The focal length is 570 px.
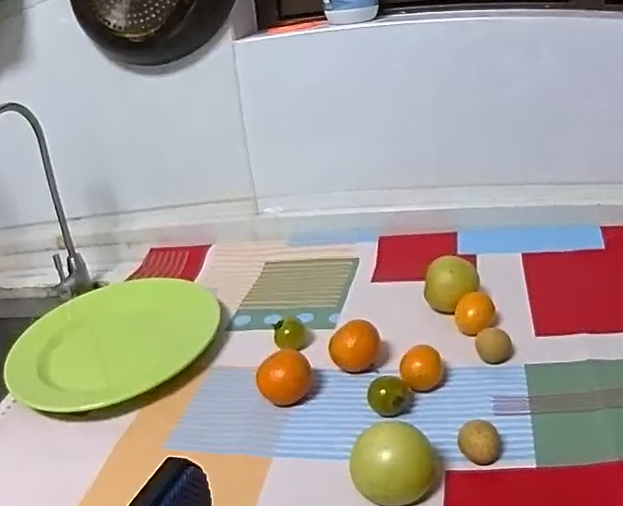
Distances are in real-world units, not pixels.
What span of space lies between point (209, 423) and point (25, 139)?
1.799 ft

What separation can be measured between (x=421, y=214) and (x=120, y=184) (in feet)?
1.292

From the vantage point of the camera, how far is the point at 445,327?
0.477m

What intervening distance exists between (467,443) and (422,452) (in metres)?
0.040

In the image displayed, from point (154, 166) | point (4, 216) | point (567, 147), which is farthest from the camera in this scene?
point (4, 216)

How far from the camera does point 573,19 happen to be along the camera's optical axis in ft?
1.680

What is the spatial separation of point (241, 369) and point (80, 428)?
14.7 centimetres

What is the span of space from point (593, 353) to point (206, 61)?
510 mm

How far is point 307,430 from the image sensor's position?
15.17 inches

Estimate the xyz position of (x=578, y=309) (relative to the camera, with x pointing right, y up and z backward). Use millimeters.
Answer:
(233, -49, -462)

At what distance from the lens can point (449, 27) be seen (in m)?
0.551

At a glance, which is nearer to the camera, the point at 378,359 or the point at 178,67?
the point at 378,359

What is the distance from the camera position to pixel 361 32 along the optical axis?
22.67 inches

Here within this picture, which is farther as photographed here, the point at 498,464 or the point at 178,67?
the point at 178,67

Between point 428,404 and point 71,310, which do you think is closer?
point 428,404

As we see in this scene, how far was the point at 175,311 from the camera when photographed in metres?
0.564

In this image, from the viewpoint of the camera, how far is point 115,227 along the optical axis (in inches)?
29.31

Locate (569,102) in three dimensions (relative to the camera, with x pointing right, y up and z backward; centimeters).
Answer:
(26.7, 16.5, -54.9)

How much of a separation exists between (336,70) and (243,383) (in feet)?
1.133

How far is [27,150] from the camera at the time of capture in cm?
74.4

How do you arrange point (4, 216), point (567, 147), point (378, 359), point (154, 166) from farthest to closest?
point (4, 216) → point (154, 166) → point (567, 147) → point (378, 359)

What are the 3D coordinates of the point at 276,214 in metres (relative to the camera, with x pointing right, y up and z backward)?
(-0.042, 0.046, -0.678)

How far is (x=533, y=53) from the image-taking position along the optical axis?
538mm
